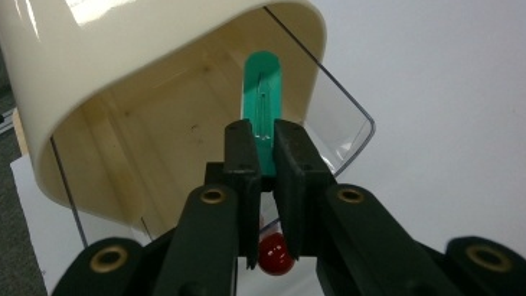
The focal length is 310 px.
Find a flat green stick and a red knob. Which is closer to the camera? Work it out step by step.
Flat green stick: pixel (263, 98), depth: about 13.2 cm
Red knob: pixel (274, 254), depth: about 10.5 cm
Compare the depths: 10.5 < 13.2
Closer to the camera: red knob
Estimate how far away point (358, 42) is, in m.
0.351
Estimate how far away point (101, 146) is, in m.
0.204
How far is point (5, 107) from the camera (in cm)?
117.0
